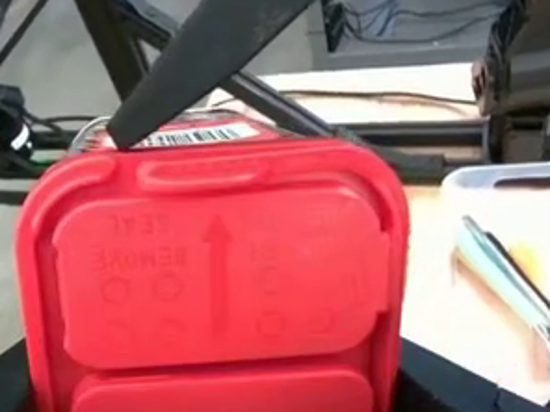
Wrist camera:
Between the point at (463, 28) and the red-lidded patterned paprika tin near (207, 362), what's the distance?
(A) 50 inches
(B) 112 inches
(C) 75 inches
C
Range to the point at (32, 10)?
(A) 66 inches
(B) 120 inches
B
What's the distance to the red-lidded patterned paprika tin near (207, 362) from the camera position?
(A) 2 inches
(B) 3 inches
B
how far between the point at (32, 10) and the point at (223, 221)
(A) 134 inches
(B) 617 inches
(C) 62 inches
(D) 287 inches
A
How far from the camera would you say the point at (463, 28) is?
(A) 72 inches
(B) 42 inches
A
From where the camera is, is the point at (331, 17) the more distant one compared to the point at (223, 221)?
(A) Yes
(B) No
A
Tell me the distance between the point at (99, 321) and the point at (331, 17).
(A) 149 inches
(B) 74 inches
B
